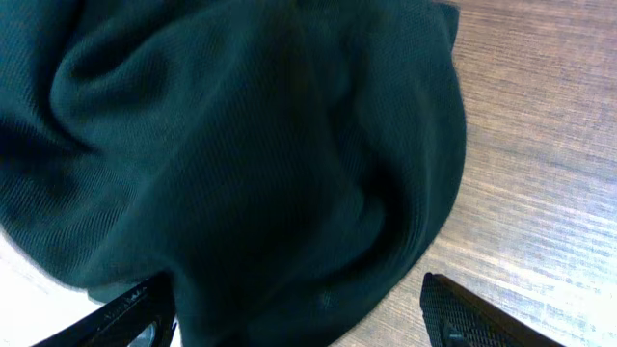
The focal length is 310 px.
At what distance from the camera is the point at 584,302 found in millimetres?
118

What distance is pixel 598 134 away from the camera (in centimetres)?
11.9

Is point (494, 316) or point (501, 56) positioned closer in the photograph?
point (494, 316)

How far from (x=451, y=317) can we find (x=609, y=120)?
104 mm

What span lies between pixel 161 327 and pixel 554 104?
160 mm

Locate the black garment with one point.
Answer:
[250, 165]

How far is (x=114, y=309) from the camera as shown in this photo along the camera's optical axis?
67 mm

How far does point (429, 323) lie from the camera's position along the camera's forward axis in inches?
3.57

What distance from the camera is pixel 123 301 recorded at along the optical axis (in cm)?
7.1

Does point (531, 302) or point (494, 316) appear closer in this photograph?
point (494, 316)

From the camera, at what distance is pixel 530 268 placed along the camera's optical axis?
124 millimetres

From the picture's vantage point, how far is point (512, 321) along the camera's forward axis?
0.064m

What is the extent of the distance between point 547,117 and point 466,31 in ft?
0.160

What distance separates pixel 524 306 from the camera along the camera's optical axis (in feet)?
0.408

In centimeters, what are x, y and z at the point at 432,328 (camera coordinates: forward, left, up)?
(8.9, -3.6, -4.4)

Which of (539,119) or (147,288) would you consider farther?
(539,119)

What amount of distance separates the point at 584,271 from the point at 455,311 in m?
0.082

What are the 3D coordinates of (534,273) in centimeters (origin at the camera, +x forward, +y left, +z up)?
(12.4, -9.2, -4.0)
